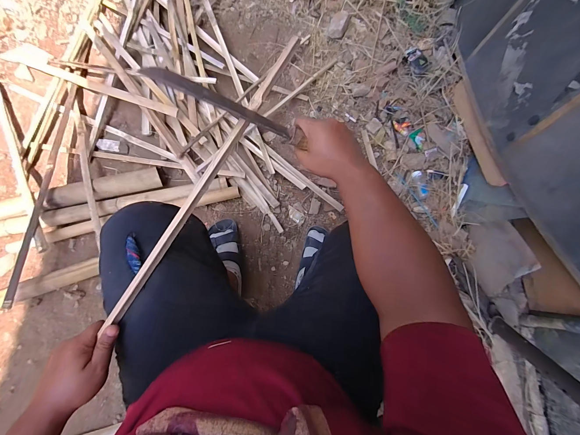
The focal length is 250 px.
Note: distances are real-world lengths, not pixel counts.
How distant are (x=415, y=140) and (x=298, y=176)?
1.478 feet

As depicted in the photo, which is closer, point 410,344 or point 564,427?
point 410,344

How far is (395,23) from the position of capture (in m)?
1.047

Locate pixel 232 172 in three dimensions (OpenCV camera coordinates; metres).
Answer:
(-0.198, -0.157, 0.875)

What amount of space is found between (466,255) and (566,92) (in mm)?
472

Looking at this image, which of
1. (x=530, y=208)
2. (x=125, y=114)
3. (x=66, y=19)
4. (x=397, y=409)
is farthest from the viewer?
(x=66, y=19)

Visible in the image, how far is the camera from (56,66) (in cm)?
100.0

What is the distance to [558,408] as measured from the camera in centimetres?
72.6

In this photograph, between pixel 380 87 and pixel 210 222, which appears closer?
pixel 210 222

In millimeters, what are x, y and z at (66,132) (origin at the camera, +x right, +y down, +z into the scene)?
(-787, -299, 895)

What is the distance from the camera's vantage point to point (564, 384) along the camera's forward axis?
0.585 meters

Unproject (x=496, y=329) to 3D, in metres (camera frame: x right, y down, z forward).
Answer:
(0.613, 0.330, 0.752)

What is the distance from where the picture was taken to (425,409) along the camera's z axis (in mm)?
259

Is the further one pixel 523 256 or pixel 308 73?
pixel 308 73

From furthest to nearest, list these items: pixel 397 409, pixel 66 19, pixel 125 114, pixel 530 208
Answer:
pixel 66 19 → pixel 125 114 → pixel 530 208 → pixel 397 409

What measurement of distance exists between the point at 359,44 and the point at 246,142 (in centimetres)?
63.1

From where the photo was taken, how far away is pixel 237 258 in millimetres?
845

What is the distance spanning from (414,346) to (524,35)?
0.953m

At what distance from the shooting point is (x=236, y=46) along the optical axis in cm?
105.8

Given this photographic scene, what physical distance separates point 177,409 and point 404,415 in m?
0.238

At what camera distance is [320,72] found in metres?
1.018

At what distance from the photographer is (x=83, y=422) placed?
2.403 feet

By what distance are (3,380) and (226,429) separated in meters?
0.989
